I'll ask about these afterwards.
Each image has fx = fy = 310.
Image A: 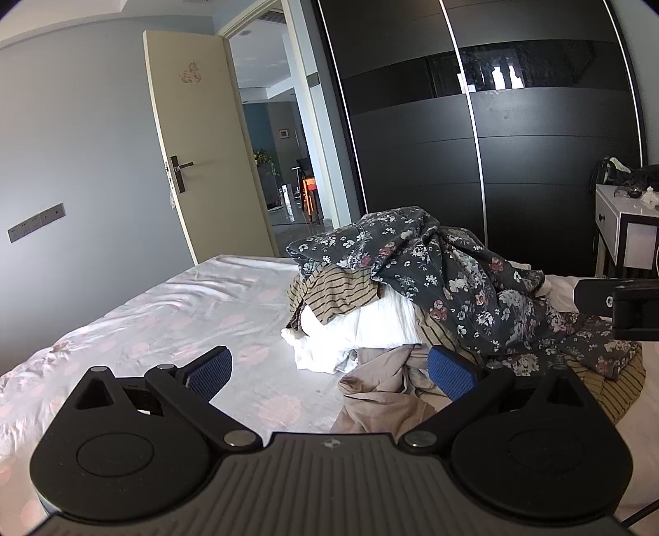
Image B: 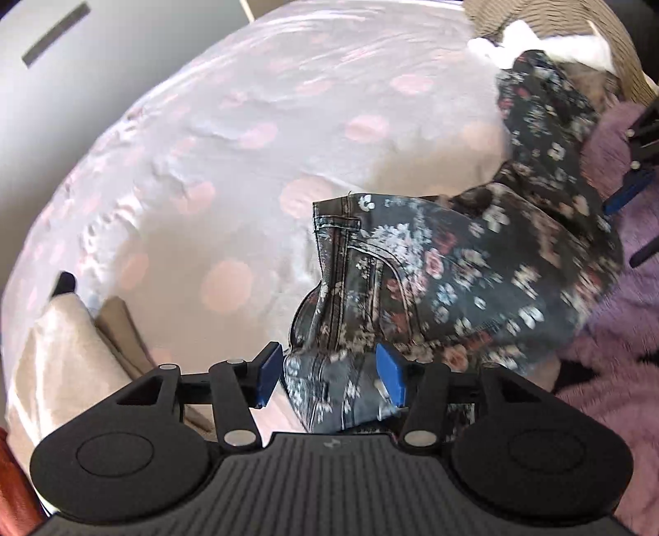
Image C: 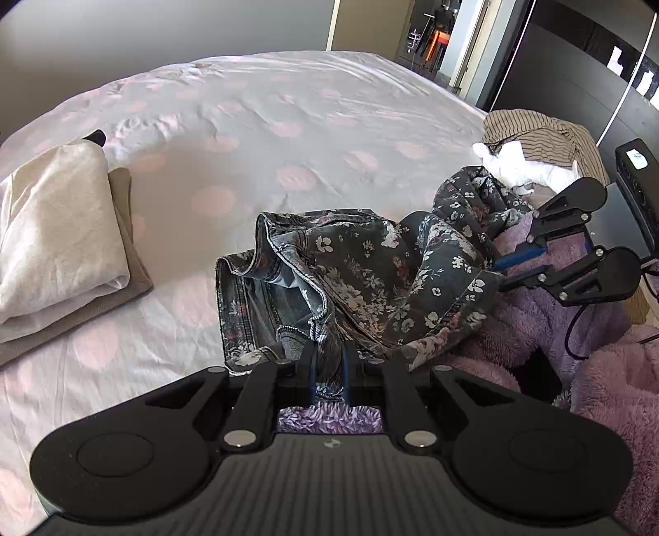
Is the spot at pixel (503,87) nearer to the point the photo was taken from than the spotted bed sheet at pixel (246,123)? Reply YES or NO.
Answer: NO
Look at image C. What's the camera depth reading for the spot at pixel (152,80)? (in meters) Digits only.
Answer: 0.75
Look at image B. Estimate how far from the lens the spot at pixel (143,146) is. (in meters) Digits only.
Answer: 0.59
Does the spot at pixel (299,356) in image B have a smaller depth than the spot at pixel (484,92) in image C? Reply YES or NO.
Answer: YES
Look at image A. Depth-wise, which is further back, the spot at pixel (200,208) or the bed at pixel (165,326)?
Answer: spot at pixel (200,208)
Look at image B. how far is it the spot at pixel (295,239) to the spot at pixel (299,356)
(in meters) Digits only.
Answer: 0.17
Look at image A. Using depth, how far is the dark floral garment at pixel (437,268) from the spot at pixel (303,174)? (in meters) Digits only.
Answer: 3.94
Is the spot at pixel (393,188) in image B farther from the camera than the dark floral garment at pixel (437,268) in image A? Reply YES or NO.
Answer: NO
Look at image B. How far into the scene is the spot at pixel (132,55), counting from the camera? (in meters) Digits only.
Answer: 1.06
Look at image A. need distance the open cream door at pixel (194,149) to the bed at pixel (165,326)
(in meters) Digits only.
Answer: 1.51
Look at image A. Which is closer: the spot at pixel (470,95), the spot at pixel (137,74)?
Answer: spot at pixel (470,95)
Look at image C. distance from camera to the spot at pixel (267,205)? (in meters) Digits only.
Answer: 0.47
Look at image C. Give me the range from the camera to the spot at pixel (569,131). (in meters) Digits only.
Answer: 0.52
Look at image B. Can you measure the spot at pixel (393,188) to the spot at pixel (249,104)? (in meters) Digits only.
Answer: 0.37
